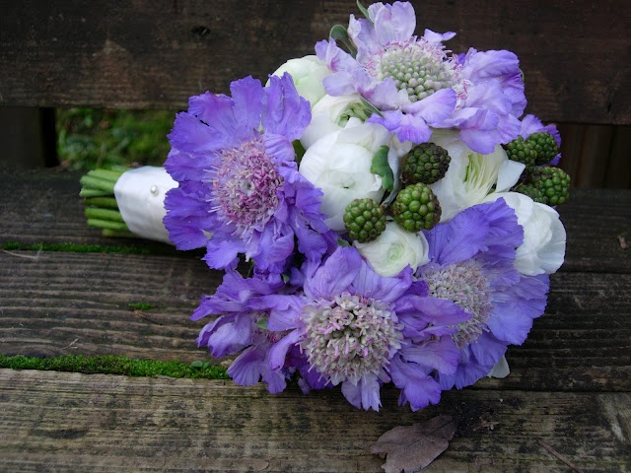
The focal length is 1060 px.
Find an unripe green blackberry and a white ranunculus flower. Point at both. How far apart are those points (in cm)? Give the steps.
Unripe green blackberry: at (416, 208), depth ≈ 39.6 cm
White ranunculus flower: at (345, 168), depth ≈ 39.6 cm
Offset across the image ≈ 3.1 cm
Depth offset = 39.6 - 39.6 = 0.0 cm
Total distance = √(offset across the image² + depth offset²) = √(3.1² + 0.0²) = 3.1 cm
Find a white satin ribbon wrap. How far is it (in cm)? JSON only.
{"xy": [144, 201], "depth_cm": 54.2}
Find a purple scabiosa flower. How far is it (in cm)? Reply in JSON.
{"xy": [365, 333], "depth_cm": 39.1}
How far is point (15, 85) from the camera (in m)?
0.605
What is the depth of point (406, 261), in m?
0.400
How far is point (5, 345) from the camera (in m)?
0.464
